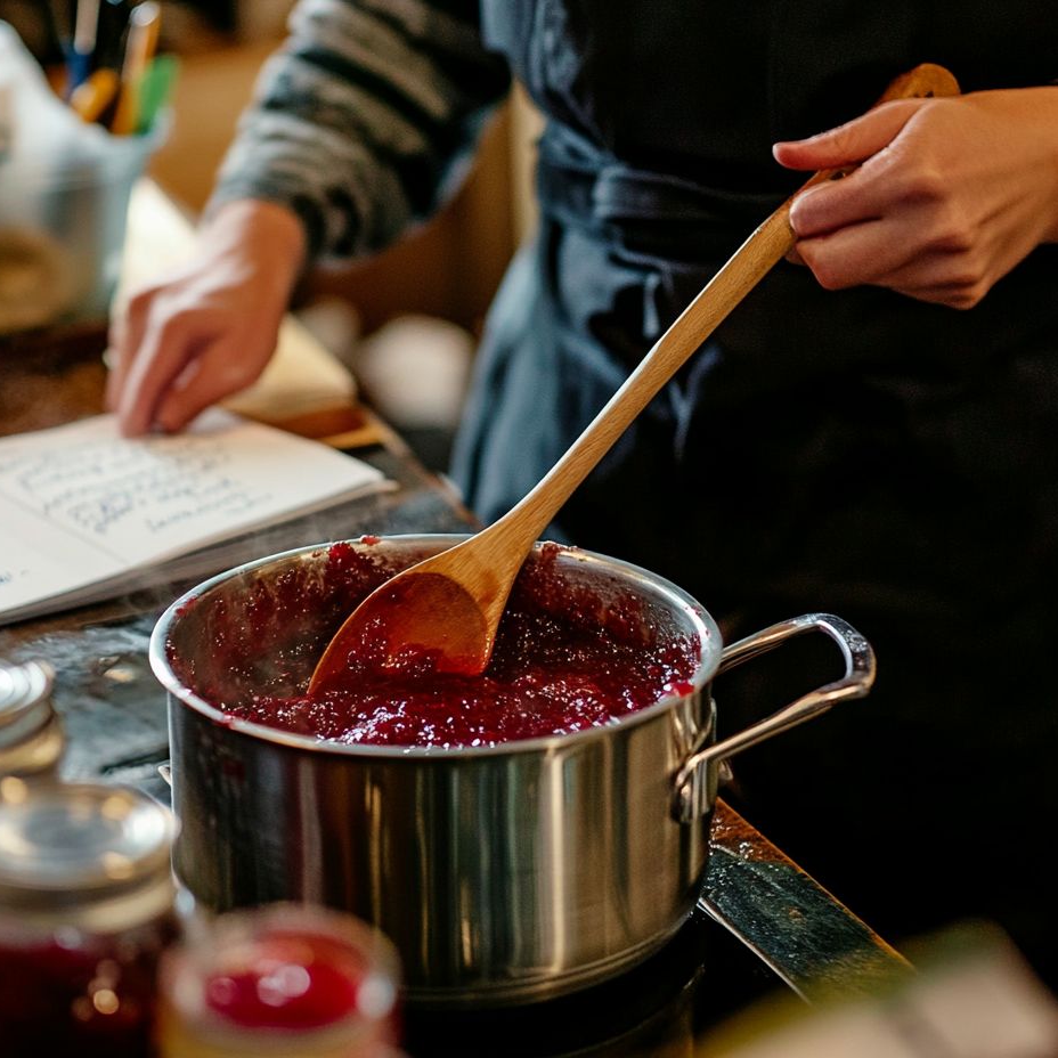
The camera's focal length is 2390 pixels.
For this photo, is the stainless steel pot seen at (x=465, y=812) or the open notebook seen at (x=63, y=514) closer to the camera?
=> stainless steel pot
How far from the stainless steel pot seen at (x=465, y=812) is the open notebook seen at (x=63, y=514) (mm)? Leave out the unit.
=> 549
